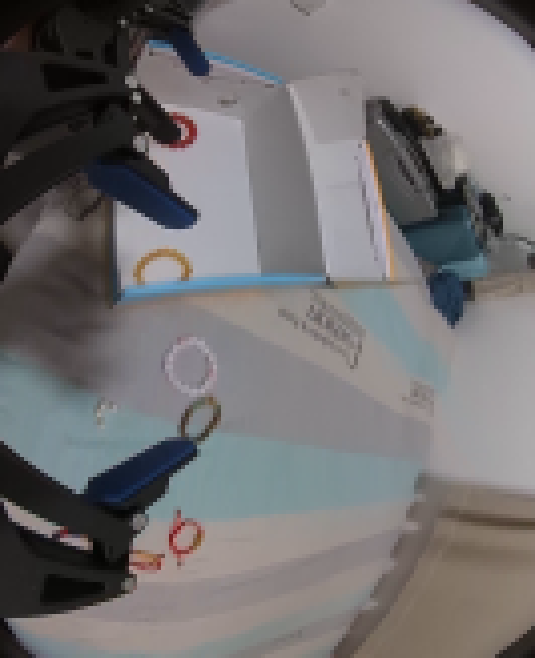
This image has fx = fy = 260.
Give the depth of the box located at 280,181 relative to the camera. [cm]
Roughly 33.0cm
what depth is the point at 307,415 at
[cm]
Roughly 45.3cm
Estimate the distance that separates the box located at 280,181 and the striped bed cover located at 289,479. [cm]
Roughly 49.0cm
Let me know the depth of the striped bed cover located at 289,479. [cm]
Roughly 42.0cm
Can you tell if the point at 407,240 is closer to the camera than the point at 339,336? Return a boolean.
False
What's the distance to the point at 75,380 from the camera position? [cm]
Roughly 22.7cm
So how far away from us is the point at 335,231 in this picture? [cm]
Roughly 50.7cm
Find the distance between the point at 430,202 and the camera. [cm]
Roughly 69.9cm
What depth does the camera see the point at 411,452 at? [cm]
Roughly 76.4cm
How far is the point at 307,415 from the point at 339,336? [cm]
Roughly 17.1cm
